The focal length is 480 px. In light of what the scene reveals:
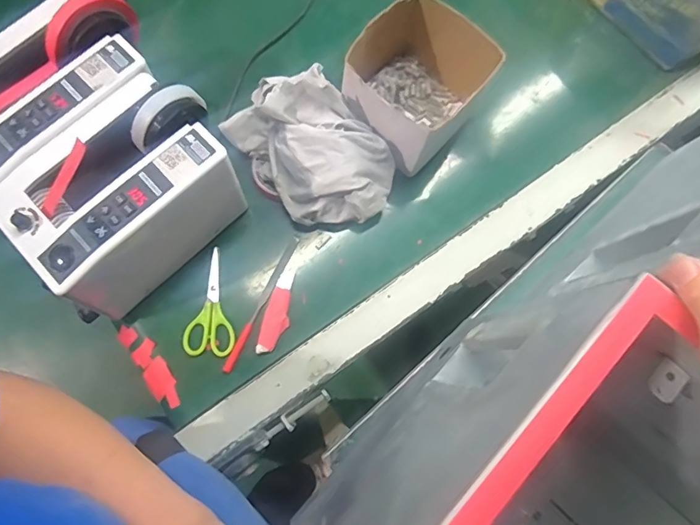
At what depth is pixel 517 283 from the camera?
0.60 metres

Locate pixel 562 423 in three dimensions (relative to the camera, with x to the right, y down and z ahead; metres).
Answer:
(0.111, 0.084, 0.260)

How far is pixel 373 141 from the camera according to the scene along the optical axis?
1.780 feet

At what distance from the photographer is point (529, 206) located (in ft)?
2.02

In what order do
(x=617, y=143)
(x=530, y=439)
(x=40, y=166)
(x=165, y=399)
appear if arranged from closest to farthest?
1. (x=530, y=439)
2. (x=40, y=166)
3. (x=165, y=399)
4. (x=617, y=143)

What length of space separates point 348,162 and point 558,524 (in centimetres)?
46.0

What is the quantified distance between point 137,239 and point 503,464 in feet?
1.31

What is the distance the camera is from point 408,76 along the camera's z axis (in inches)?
24.75

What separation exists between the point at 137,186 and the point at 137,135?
0.05m

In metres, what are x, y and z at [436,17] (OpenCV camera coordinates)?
(0.102, -0.292, 0.578)

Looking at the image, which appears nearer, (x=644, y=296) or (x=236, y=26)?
(x=644, y=296)

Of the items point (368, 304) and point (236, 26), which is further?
point (236, 26)

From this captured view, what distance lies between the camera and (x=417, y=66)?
63.8cm

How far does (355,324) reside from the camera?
0.56 meters

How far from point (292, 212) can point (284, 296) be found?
0.10 m

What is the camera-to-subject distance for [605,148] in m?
0.64

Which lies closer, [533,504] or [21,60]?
[21,60]

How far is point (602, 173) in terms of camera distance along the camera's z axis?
63.2 centimetres

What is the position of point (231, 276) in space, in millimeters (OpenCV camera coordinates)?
(-145, 18, 574)

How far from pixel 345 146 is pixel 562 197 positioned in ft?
0.95

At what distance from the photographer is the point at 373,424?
53.7 cm

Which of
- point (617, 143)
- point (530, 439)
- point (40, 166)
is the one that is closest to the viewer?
point (530, 439)

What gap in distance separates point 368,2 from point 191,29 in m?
0.25
